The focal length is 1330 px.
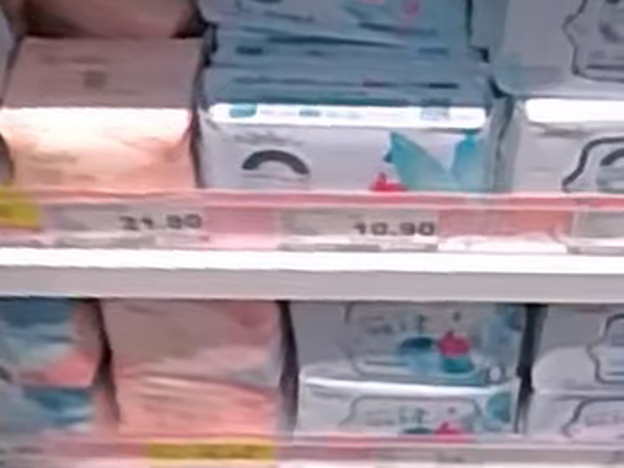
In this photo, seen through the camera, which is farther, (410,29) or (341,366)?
(341,366)

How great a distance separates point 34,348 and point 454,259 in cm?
28.3

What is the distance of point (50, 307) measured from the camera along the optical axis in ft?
2.730

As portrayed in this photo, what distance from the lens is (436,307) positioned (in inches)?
32.68

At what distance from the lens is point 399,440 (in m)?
0.947

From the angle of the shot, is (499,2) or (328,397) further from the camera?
(328,397)

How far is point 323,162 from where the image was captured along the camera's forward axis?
0.726 meters

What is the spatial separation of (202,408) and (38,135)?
0.281 meters

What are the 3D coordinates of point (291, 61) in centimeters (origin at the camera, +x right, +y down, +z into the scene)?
(-1.1, -9.8, 75.2)

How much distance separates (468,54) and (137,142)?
192 millimetres

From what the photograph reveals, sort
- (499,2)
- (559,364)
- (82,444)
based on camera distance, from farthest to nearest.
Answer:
(82,444) → (559,364) → (499,2)

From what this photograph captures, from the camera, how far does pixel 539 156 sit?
2.355ft

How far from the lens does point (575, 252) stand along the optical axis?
775mm

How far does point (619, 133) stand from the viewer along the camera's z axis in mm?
704

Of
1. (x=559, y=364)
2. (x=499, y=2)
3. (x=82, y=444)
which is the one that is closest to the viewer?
(x=499, y=2)

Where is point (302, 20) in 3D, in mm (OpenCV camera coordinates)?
(-5, -121, 750)

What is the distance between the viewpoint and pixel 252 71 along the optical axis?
746 mm

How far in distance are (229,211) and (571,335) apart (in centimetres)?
24.9

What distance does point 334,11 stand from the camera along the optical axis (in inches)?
29.28

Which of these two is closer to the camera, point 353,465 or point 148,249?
point 148,249

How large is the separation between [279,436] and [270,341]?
122 millimetres

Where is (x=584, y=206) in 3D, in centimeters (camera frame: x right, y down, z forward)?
(15.3, -1.6, 74.0)

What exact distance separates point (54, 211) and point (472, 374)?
0.996 ft
